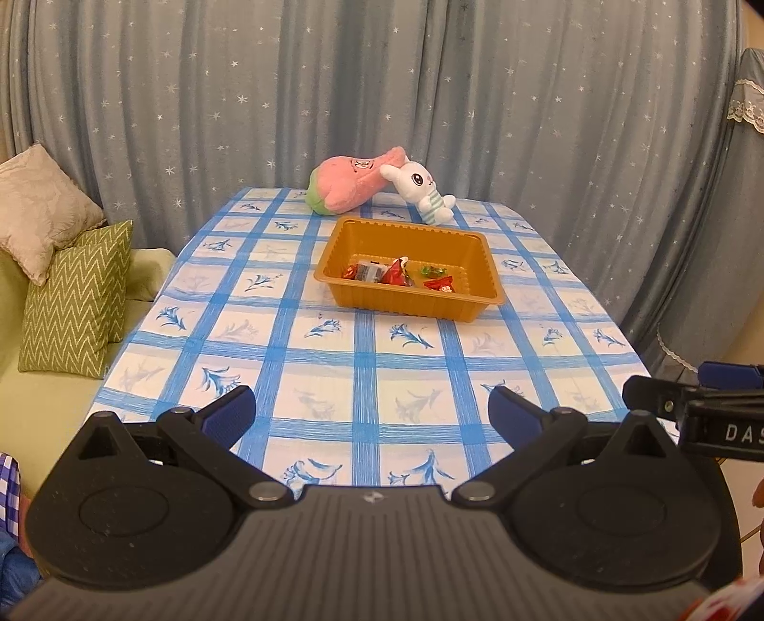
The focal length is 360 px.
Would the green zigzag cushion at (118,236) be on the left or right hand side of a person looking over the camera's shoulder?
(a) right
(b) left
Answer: (b)
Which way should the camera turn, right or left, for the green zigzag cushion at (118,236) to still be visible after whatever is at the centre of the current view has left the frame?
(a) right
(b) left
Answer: (b)
